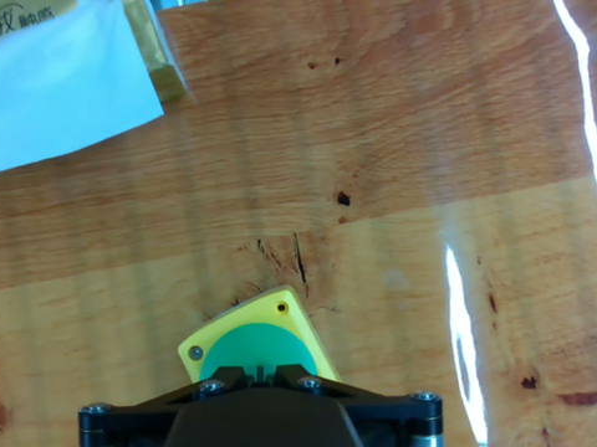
**If you stretched a string from point (x=214, y=248) straight to point (x=148, y=277), how long would it be?**
The actual distance between point (x=214, y=248) and point (x=148, y=277) is close to 5 centimetres.

**what's the real distance point (x=542, y=389) to point (x=404, y=102)**
Between point (x=542, y=389) and point (x=404, y=102), the distance is 21 centimetres.

**Estimate how far from the lens point (x=148, y=277) is.**
From the look of it, point (x=148, y=277) is 37 centimetres from the camera.

**Could you estimate how far point (x=404, y=102) is from the camera?**
The camera sees point (x=404, y=102) at a depth of 38 centimetres.

**What depth does the camera see point (x=214, y=248) at?**
The depth of point (x=214, y=248) is 37 centimetres.

**I need to know: is point (x=542, y=389) over 80 centimetres from the camera?**
no

